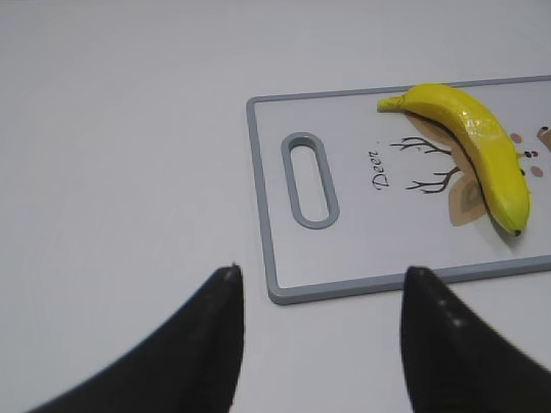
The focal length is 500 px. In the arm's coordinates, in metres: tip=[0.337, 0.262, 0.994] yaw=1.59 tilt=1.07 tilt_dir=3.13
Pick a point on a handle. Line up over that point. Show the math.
Handle: pixel (295, 139)
Going straight down, the gripper lands: below the image
Error right in the image ≈ -0.007 m
Error up in the image ≈ 0.279 m
Image right, in the arm's axes = (cos(yaw), sin(yaw)) = (cos(1.59), sin(1.59)) = (-0.019, 1.000)
Image up, in the arm's axes = (-sin(yaw), cos(yaw)) = (-1.000, -0.019)
Move = error right * image right + error up * image up = -0.007 * (-0.019, 1.000) + 0.279 * (-1.000, -0.019) = (-0.279, -0.012) m
Target = tip + move = (0.337, 0.262) + (-0.279, -0.012) = (0.058, 0.250) m
Distance to move = sqrt((-0.279)^2 + (-0.012)^2) = 0.279 m
Lined up already (within 0.02 m)? 0.279 >= 0.02, so no
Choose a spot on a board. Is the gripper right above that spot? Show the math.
Board: pixel (397, 183)
Going straight down, the gripper lands: below the image
Error right in the image ≈ 0.085 m
Error up in the image ≈ 0.227 m
Image right, in the arm's axes = (cos(yaw), sin(yaw)) = (cos(1.59), sin(1.59)) = (-0.019, 1.000)
Image up, in the arm's axes = (-sin(yaw), cos(yaw)) = (-1.000, -0.019)
Move = error right * image right + error up * image up = 0.085 * (-0.019, 1.000) + 0.227 * (-1.000, -0.019) = (-0.229, 0.081) m
Target = tip + move = (0.337, 0.262) + (-0.229, 0.081) = (0.108, 0.343) m
Distance to move = sqrt((-0.229)^2 + 0.081^2) = 0.243 m
Lined up (within 0.02 m)? 0.243 >= 0.02, so no
